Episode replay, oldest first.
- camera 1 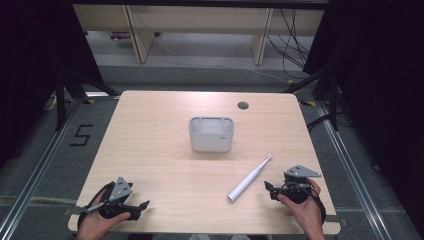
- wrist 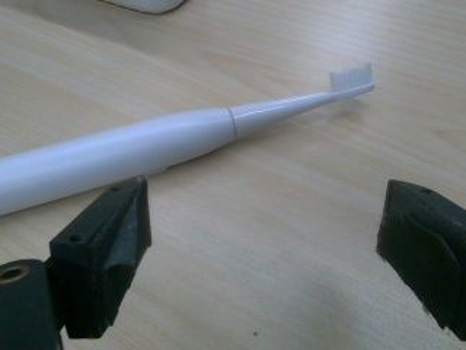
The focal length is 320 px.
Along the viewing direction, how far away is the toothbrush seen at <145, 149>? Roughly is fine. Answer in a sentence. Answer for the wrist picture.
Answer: That's 150 mm.
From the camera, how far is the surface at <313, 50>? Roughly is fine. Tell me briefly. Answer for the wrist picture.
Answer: About 210 mm.
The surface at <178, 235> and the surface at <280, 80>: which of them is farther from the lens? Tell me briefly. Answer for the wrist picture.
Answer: Farther: the surface at <280, 80>
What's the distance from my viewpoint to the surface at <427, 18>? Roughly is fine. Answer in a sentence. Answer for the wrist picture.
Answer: The surface at <427, 18> sits about 224 mm away.
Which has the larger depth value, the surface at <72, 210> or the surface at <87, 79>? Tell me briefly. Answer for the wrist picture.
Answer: The surface at <87, 79>.
